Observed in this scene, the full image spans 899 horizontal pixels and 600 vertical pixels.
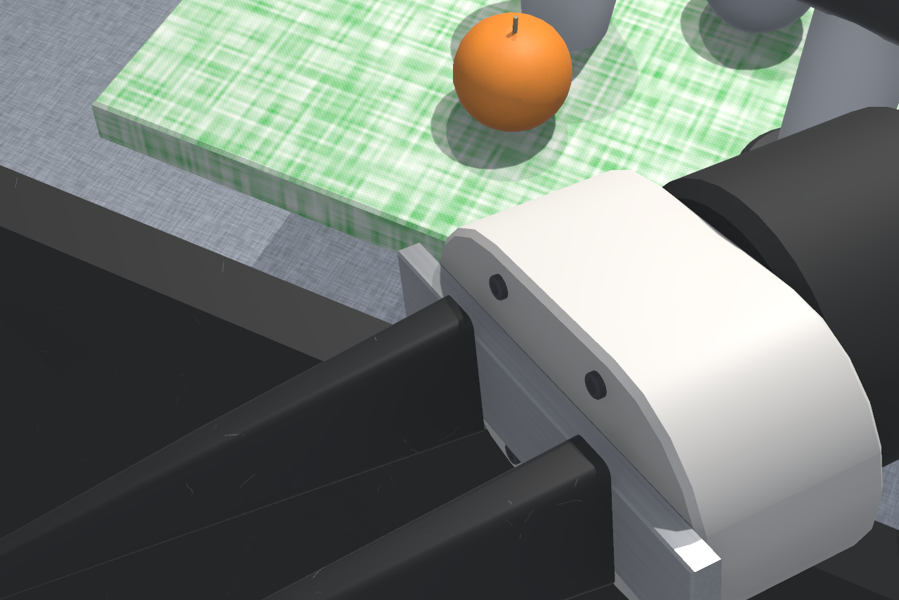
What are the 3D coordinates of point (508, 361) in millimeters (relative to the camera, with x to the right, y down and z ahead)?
(11, 11, 275)

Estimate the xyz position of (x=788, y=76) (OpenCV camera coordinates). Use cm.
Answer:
(18.7, -12.3, 81.2)

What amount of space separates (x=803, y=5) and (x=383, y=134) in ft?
0.783

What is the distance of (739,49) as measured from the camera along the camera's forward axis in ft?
2.703

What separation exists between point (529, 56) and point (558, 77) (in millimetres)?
19

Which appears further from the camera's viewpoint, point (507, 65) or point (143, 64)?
point (143, 64)

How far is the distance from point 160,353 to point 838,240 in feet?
0.836

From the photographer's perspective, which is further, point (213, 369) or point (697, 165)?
point (697, 165)

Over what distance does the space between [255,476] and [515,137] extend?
529 mm

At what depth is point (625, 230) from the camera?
27.4 centimetres

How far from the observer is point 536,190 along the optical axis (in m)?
0.761

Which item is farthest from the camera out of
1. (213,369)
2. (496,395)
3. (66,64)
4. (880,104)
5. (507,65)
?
(66,64)

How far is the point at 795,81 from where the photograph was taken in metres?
0.673

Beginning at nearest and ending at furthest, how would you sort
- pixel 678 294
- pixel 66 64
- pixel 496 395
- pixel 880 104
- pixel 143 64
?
pixel 678 294
pixel 496 395
pixel 880 104
pixel 143 64
pixel 66 64

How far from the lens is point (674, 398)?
24.0 cm

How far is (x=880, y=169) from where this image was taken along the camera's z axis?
0.897ft

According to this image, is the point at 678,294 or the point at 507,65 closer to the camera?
the point at 678,294

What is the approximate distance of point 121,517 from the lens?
26.3 centimetres

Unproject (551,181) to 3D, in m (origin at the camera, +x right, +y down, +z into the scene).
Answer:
(0.053, -0.062, 0.765)

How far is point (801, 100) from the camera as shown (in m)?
0.665

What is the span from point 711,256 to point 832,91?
1.331ft

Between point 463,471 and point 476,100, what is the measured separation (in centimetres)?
35.9

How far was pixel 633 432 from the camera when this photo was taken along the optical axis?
24.5 centimetres
